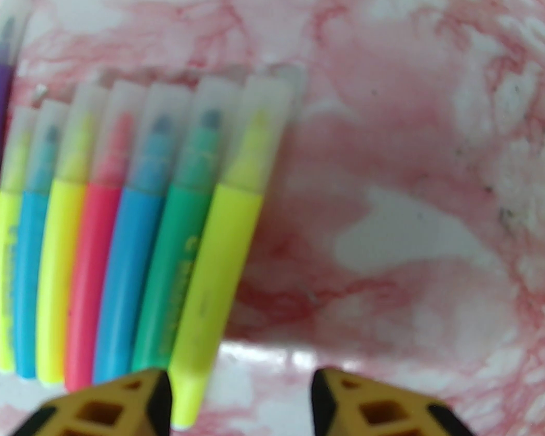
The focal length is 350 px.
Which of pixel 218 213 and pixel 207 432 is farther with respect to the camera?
pixel 207 432

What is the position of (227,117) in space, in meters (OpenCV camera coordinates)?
(-0.014, -0.033, 0.109)

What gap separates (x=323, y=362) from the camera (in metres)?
0.12

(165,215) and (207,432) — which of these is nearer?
(165,215)

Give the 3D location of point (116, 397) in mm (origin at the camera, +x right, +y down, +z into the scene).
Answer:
(-35, 42, 66)

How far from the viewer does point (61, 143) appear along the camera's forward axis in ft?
0.35

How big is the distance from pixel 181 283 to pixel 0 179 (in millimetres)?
99

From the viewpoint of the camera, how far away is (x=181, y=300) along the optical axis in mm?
109

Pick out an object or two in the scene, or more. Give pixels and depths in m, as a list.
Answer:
- pen caps (167, 122): 0.106 m
- pink table (422, 215): 0.112 m
- pens (121, 257): 0.106 m
- yellow pen (220, 257): 0.105 m

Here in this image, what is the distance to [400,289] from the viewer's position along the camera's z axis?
0.12 metres

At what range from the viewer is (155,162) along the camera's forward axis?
0.10 meters

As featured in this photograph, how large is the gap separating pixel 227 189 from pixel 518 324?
0.14m

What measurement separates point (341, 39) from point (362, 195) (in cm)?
5.4

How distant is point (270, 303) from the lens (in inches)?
4.68

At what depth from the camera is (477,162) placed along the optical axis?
0.356ft

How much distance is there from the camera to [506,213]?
110 millimetres

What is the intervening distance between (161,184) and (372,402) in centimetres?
8.7
